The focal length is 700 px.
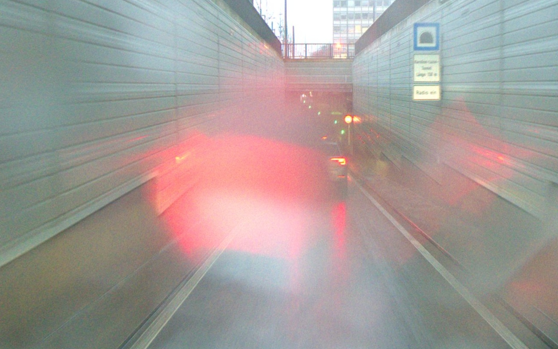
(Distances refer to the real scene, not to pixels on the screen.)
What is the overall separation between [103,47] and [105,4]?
1.26 ft

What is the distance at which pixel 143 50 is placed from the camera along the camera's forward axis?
811 cm

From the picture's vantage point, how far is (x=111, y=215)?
7068 millimetres

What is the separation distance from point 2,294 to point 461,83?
11.8 metres

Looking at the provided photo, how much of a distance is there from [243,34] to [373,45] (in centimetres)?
587

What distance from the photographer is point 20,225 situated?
15.7ft

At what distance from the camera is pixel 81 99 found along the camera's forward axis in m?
5.99

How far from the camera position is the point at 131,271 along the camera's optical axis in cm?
770

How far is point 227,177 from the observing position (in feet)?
52.5

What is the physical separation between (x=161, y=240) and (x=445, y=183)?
7.60 m

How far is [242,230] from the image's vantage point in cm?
1178

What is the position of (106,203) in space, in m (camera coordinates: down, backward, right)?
(0.26, -6.70, -1.61)

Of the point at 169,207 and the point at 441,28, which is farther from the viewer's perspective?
the point at 441,28

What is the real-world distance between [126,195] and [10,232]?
287cm

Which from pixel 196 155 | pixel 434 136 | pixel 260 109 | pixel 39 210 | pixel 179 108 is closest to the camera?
pixel 39 210

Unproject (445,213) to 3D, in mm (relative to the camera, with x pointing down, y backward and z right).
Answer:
(790, -14787, 3573)

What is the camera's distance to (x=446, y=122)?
14.8m

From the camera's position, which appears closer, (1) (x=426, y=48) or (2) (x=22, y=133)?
(2) (x=22, y=133)

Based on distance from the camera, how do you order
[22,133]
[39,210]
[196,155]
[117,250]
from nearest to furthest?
1. [22,133]
2. [39,210]
3. [117,250]
4. [196,155]

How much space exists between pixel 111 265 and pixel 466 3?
33.3ft

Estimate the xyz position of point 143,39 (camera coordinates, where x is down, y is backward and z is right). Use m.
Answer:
(-1.48, -8.10, -1.56)

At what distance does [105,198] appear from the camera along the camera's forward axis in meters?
6.70
